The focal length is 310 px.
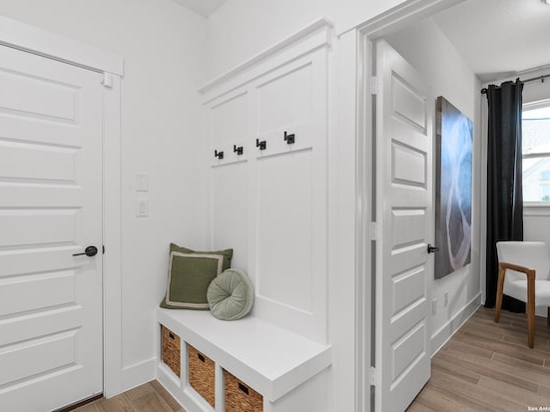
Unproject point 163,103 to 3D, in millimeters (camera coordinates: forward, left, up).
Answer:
(2303, 799, 740)

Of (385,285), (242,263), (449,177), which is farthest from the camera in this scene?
(449,177)

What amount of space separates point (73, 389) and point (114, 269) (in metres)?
0.71

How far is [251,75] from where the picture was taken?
80.2 inches

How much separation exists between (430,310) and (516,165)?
85.8 inches

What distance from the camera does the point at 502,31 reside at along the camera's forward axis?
99.4 inches

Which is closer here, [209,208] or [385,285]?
[385,285]

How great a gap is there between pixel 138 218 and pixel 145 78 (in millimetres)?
972

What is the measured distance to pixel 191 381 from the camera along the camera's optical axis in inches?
75.4

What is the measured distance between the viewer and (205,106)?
98.1 inches

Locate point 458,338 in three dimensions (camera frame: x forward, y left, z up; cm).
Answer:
(272, -164, -119)

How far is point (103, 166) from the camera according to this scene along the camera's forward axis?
2030mm

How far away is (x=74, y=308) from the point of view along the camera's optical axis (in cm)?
193

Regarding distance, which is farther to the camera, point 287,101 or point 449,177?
point 449,177

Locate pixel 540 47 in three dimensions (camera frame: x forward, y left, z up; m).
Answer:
(2.74, -2.43, 1.45)

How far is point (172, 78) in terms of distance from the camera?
2345 millimetres

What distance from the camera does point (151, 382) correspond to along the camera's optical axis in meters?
2.19

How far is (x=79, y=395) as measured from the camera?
1.95 m

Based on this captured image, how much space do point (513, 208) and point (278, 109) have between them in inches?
116

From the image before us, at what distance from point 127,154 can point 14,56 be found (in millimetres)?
727

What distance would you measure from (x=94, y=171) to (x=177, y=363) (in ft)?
4.33

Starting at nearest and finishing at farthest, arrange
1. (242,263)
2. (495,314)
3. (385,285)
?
(385,285)
(242,263)
(495,314)

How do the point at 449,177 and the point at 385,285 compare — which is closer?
the point at 385,285
